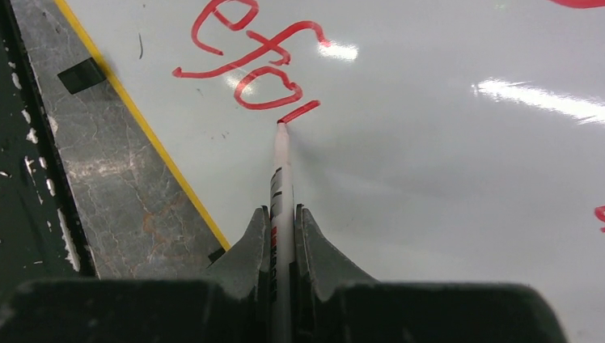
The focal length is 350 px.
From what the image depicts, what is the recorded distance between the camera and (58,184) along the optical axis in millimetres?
221

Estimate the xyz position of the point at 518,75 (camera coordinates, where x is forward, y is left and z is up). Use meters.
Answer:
(0.138, -0.084, 0.037)

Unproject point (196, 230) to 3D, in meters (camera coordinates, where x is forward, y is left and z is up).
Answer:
(0.256, 0.079, -0.044)

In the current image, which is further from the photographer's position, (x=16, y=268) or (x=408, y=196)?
(x=16, y=268)

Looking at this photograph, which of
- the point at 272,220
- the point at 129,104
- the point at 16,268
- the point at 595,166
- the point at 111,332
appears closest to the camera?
the point at 111,332

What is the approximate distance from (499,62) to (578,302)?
0.136 metres

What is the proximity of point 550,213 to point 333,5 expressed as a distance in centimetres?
13.5

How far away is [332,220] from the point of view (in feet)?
0.656

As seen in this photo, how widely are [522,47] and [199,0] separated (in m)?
0.134

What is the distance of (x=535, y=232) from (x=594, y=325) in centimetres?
7.1

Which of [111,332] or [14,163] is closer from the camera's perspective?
[111,332]

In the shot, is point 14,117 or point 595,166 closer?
point 595,166

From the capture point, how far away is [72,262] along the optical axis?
0.763 ft

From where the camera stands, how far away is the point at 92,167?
0.735ft

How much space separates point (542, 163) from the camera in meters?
0.152

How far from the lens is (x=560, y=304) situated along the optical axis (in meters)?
0.187

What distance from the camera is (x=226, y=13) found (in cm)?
15.6

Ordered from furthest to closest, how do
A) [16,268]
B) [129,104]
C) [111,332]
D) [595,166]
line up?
[16,268]
[129,104]
[595,166]
[111,332]

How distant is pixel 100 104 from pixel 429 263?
221 mm

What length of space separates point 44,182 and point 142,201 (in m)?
0.060

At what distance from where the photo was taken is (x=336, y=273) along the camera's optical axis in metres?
0.079

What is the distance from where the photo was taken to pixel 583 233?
0.164 meters

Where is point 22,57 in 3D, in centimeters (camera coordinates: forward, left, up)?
(19.9, 16.5, 6.7)
